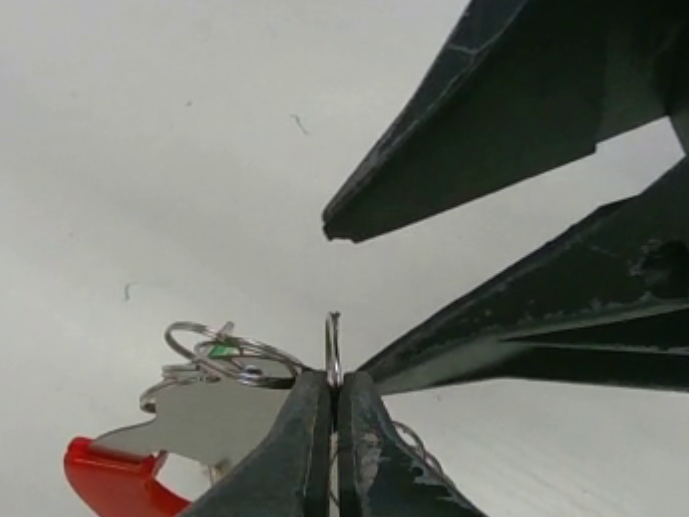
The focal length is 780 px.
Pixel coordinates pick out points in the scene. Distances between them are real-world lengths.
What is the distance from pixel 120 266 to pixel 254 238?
0.060 meters

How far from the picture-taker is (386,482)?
91mm

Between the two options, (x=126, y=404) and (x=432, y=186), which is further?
(x=126, y=404)

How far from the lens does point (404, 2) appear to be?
49.7cm

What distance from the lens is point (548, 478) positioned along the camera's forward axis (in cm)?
29.4

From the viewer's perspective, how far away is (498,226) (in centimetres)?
37.9

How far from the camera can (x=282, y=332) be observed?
32.4 cm

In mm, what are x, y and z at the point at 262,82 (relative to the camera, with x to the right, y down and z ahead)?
(-45, -95, 429)

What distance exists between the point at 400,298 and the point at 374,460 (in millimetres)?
246

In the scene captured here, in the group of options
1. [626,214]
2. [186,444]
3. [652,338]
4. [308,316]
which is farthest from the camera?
[308,316]

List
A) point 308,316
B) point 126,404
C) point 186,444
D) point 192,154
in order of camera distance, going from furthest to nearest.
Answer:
point 192,154 > point 308,316 > point 126,404 > point 186,444

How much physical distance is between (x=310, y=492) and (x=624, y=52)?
100 millimetres

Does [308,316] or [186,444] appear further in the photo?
[308,316]

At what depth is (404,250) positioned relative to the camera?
1.183 ft

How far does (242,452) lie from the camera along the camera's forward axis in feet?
0.525

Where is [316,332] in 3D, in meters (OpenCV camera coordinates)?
(-0.012, 0.031, 0.326)

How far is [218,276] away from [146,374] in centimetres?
5.6

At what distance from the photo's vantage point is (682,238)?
0.099 metres

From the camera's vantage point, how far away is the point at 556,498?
0.290 m

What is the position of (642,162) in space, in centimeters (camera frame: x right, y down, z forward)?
(16.1, -5.2, 42.3)

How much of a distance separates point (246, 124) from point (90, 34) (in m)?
0.112

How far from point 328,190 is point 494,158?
22.0 centimetres

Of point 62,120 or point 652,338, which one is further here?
point 62,120
